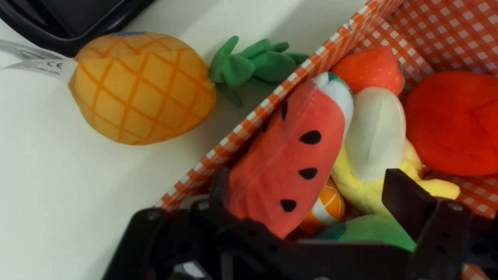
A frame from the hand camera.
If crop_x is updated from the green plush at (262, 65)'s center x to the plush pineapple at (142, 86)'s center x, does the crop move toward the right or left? left
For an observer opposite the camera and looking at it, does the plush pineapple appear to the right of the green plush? yes
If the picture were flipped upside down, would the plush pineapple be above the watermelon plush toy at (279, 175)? no
